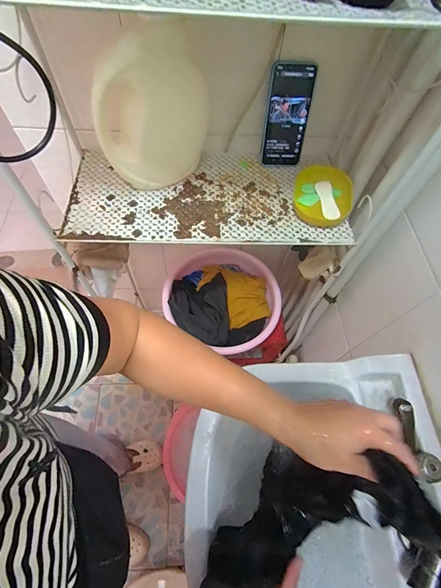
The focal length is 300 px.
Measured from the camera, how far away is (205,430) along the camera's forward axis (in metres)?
0.50

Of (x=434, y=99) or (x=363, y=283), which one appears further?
(x=363, y=283)

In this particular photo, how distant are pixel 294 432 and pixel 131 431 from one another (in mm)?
1151

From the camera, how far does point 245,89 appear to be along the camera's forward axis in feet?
1.79

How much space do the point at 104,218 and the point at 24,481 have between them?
17.57 inches

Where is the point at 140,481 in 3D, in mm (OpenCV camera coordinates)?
(-316, 743, 1179)

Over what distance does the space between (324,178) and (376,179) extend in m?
0.10

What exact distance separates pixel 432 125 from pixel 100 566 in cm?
73.0

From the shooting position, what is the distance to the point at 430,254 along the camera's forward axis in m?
0.51

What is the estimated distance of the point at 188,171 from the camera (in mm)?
585

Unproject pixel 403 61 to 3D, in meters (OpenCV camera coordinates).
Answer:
(0.299, -0.380, 0.487)

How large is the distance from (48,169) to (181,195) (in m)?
0.36

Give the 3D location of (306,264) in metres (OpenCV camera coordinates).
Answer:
(0.207, -0.072, 0.721)

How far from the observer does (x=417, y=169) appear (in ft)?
1.53

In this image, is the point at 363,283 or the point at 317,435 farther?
the point at 363,283

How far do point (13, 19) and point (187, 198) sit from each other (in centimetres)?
34.3

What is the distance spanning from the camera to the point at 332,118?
24.08 inches

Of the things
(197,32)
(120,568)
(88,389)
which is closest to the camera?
(120,568)

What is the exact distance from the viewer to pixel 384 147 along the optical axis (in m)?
0.51

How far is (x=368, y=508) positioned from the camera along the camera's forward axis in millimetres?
322

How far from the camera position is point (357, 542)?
0.48 metres

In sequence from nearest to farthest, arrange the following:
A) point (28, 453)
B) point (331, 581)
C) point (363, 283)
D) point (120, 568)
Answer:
point (28, 453), point (120, 568), point (331, 581), point (363, 283)
